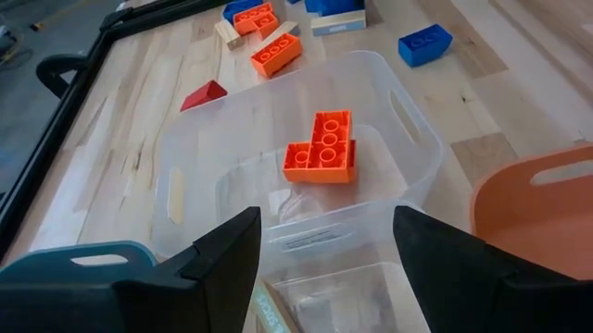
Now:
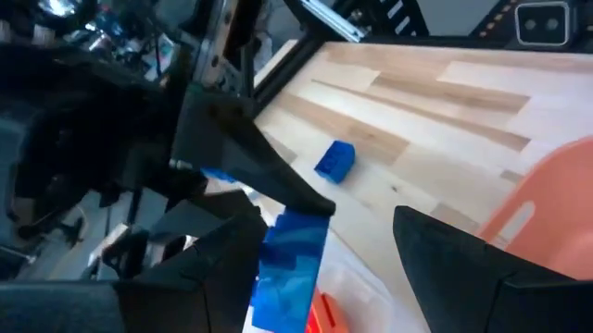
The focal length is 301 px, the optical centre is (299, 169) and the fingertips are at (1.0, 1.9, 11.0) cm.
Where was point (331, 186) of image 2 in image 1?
[404, 65]
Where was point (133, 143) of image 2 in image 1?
out of view
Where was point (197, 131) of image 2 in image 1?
out of view
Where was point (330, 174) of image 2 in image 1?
[412, 52]
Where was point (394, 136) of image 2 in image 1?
[496, 55]
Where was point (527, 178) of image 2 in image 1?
out of view
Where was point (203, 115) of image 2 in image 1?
out of view
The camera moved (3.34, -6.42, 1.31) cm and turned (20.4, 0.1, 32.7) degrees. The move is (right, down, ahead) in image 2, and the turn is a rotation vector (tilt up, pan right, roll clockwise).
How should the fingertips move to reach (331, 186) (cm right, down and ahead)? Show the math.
Match in image 1: (404, 65)
Lens distortion: small
Corrected for the turn = (404, 65) rotated by (-20.4, -0.1, -32.7) degrees = (356, 135)
Parallax in y = 135 - 186 = -51 px
Pixels from centre = 135 - 169 = -34 px
Depth = (focal length * move down - pixels from centre * move ahead) / parallax = (301 * (-6.42) - (-34) * 1.31) / (-51) = (-1932.42 - (-44.54)) / (-51) = -1887.88 / (-51) = 37.0 cm
Right of the camera = (x - centre x) * depth / focal length = (331 - 299) * 37.0 / 301 = 3.9 cm
Down from the camera = (y - centre y) * depth / focal length = (186 - 169) * 37.0 / 301 = 2.1 cm
Offset = (right, down, depth) - fingertips = (3.9, 2.1, 37.0) - (1.0, 1.9, 11.0) = (2.9, 0.2, 26.0) cm
Is that point where the fingertips would close? no
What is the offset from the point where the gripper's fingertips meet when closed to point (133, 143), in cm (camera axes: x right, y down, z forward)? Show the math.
Match in image 1: out of view, so can't triangulate
Estimated depth ~ 14.0 cm
Right of the camera = (x - centre x) * depth / focal length = (133 - 299) * 14.0 / 301 = -7.7 cm
Down from the camera = (y - centre y) * depth / focal length = (143 - 169) * 14.0 / 301 = -1.2 cm
Offset = (right, down, depth) - fingertips = (-7.7, -1.2, 14.0) - (1.0, 1.9, 11.0) = (-8.7, -3.1, 3.0) cm
Is that point where the fingertips would close? no
